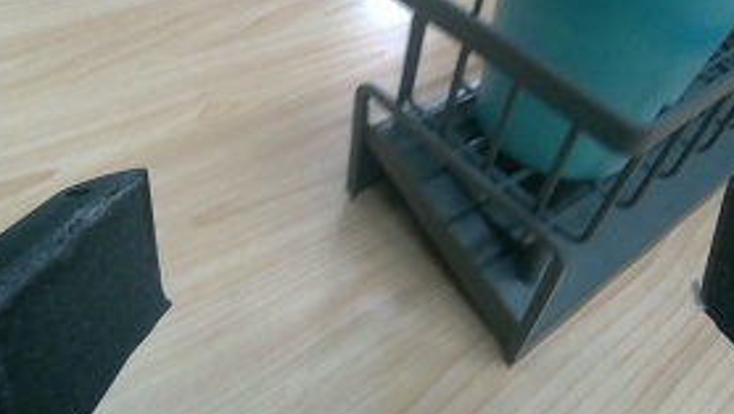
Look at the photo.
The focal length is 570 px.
[request] Which of the teal cup at <634, 6> and point <59, 6> is at the greater distance from the camera?
[reply] point <59, 6>
[request] From where this photo was taken, how far away is point <711, 352>? [inches] Round it.
[reply] 8
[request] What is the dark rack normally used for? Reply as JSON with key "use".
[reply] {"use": "holding and organizing items"}
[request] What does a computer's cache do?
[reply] It keeps frequently used data close at hand so it can be accessed faster.
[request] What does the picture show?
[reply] A dark wire rack holding a teal, rounded container stands on a light wood-grain surface, with dark gripper fingers at the left and right edges.
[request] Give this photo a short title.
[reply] Rack on a wooden surface
